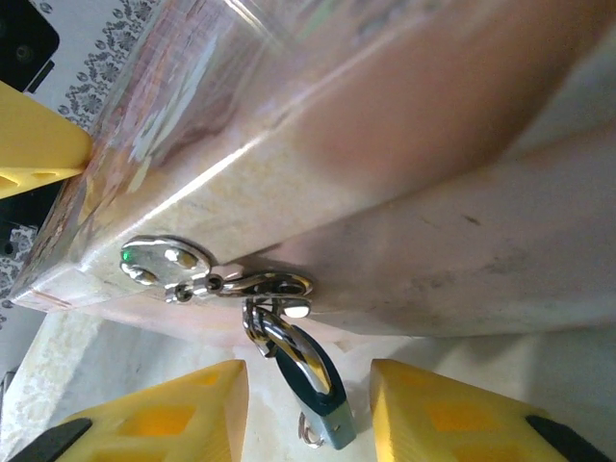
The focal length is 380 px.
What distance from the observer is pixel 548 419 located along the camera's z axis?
6.4cm

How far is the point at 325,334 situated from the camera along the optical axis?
120 millimetres

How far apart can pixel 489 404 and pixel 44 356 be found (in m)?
0.508

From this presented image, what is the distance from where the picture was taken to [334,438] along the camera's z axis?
3.95 inches

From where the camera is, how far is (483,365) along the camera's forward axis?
92mm

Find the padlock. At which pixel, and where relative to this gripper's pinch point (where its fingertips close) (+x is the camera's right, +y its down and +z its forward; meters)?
(322, 408), offset (0.003, 0.006, -0.003)

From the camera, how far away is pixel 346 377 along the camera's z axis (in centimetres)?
12.1

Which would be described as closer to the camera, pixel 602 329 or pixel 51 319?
pixel 602 329

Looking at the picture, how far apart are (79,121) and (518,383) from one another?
0.679 metres

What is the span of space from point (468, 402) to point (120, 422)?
2.45 inches

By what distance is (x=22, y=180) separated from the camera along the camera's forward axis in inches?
4.84

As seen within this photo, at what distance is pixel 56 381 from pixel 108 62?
19.28 inches

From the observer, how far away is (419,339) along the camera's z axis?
10.8 cm

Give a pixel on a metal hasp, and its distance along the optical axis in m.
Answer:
(261, 285), 0.073 m

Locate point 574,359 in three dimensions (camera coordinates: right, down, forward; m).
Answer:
(0.057, 0.027, 0.080)

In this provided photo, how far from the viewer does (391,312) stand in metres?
0.089

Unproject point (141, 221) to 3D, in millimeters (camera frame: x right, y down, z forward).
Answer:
(-24, -2, 54)

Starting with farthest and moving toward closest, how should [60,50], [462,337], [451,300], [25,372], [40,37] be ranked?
1. [60,50]
2. [25,372]
3. [40,37]
4. [462,337]
5. [451,300]

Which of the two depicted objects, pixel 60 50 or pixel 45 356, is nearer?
pixel 45 356

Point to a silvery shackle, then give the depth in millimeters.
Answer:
[300,348], 82 millimeters
